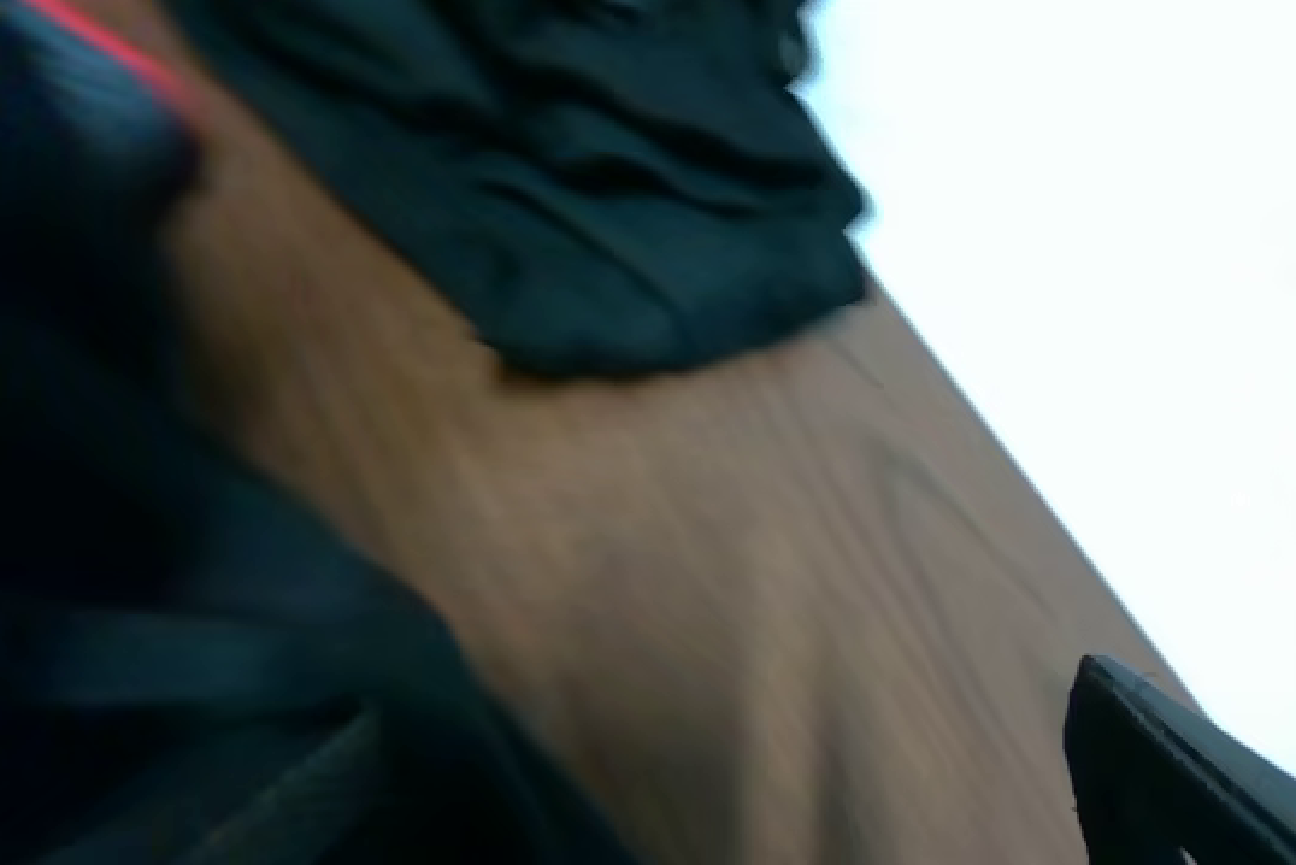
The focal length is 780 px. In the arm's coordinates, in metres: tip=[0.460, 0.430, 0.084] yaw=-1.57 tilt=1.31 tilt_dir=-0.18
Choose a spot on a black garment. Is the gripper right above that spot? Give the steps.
Black garment: pixel (552, 193)
Spot straight below the gripper: below the image
Gap right in the image ~ -0.044 m
Gap up in the image ~ 0.161 m
Image right, in the arm's axes = (cos(yaw), sin(yaw)) = (cos(-1.57), sin(-1.57)) = (0.001, -1.000)
Image up, in the arm's axes = (-sin(yaw), cos(yaw)) = (1.000, 0.001)
Move = gap right * image right + gap up * image up = -0.044 * (0.001, -1.000) + 0.161 * (1.000, 0.001) = (0.161, 0.044) m
Goal = tip + move = (0.460, 0.430) + (0.161, 0.044) = (0.621, 0.474) m
Length of the move = sqrt(0.161**2 + 0.044**2) = 0.167 m
Lined up (within 0.02 m)? 0.167 >= 0.02, so no
